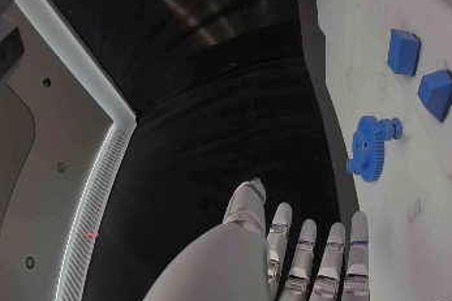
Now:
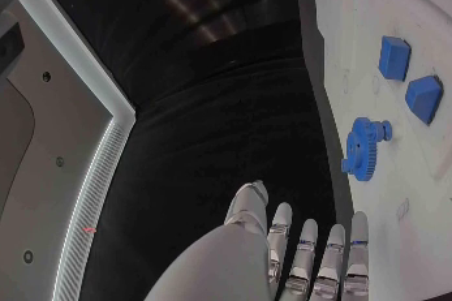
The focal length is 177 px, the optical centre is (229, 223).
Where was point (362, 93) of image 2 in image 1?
[368, 90]
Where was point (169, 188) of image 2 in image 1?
[171, 192]
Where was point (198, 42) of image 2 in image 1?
[198, 45]
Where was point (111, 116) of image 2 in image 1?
[112, 121]
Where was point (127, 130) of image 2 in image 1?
[128, 135]
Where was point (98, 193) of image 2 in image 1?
[99, 198]
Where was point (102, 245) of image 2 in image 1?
[104, 250]
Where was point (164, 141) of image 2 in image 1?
[165, 145]
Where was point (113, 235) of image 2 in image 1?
[115, 240]
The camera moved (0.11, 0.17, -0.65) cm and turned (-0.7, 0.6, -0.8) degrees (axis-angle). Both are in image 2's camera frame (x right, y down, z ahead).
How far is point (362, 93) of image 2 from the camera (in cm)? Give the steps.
Match in image 1: (368, 90)
Lens distortion: too large to triangulate
Estimated depth ~ 12.0 cm
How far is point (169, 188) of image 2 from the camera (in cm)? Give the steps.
Match in image 1: (171, 192)
Lens distortion: too large to triangulate
Estimated depth ~ 92.9 cm
